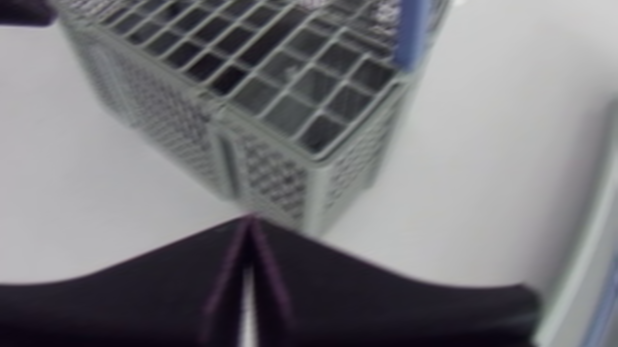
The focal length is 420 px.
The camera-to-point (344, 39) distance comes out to 0.188 meters.
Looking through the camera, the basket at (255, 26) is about 0.199 meters away.
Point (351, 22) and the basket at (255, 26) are 0.049 meters apart.
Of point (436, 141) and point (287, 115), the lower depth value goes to point (287, 115).
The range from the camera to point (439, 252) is 0.265 meters.
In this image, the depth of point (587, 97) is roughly 0.339 meters.
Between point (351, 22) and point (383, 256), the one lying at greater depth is point (383, 256).
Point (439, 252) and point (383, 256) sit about 0.039 meters from each other.
